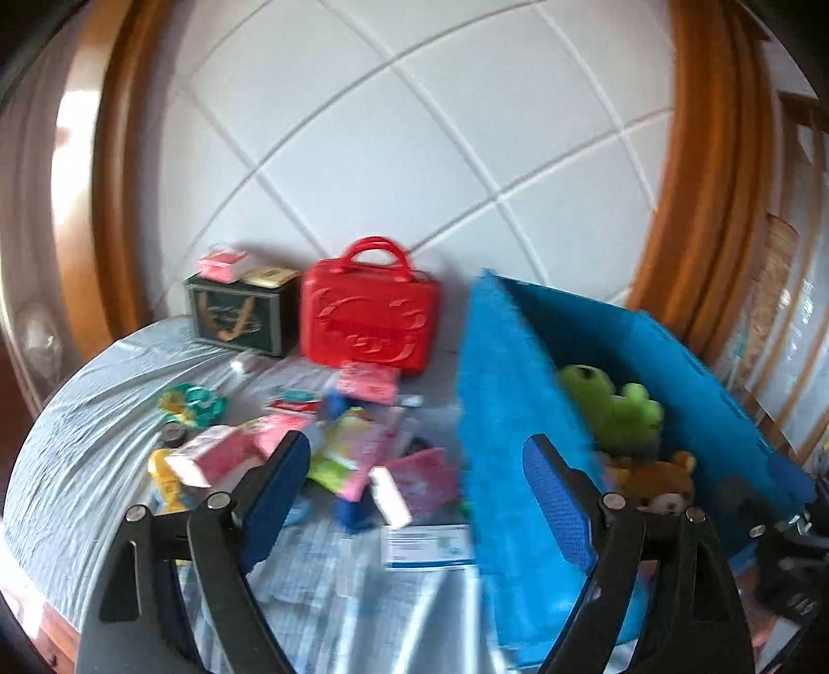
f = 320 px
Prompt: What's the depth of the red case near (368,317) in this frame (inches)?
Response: About 26.2 in

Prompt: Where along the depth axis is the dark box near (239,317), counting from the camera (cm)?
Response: About 66.2 cm

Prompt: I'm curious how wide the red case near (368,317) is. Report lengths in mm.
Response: About 299 mm

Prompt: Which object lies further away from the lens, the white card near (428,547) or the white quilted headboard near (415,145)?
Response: The white quilted headboard

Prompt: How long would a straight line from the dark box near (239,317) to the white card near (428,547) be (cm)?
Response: About 62.1 cm

